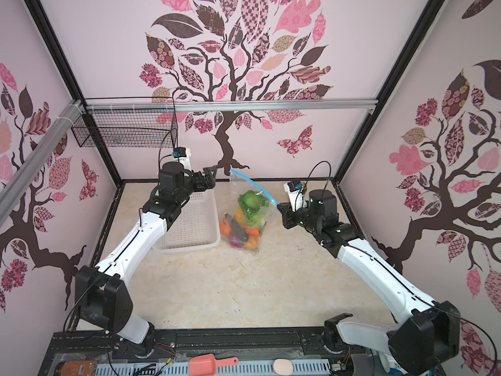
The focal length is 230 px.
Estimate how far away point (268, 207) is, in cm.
84.2
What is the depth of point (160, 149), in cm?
56.0
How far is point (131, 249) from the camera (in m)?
0.487
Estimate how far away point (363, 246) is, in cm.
53.0
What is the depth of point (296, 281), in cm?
89.6
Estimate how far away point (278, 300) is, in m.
0.854
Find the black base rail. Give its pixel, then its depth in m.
(312, 344), 0.748 m
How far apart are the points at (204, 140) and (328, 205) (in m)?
0.694
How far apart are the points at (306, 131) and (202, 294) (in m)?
0.852
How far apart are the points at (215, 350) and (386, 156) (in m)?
0.953
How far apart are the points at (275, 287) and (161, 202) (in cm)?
56.2
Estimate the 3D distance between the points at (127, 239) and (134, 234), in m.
0.018
